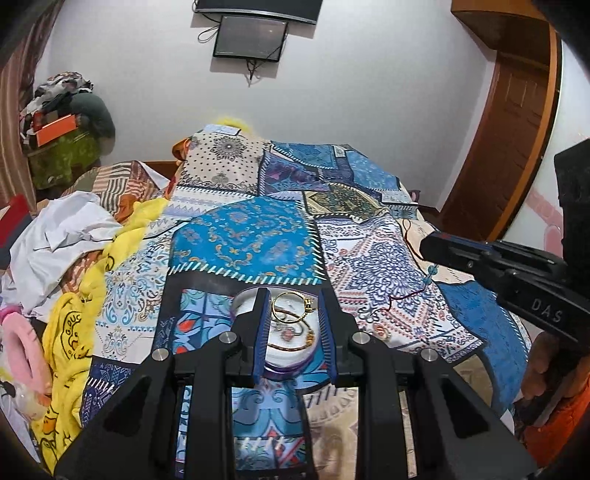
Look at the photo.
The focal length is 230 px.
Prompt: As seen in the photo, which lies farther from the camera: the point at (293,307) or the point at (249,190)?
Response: the point at (249,190)

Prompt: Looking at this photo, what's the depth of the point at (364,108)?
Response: roughly 53.4 inches

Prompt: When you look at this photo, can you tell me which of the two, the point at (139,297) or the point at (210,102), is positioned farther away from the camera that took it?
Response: the point at (210,102)

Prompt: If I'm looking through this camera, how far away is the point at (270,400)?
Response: roughly 6.6 inches

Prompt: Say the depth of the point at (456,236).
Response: roughly 5.0 inches

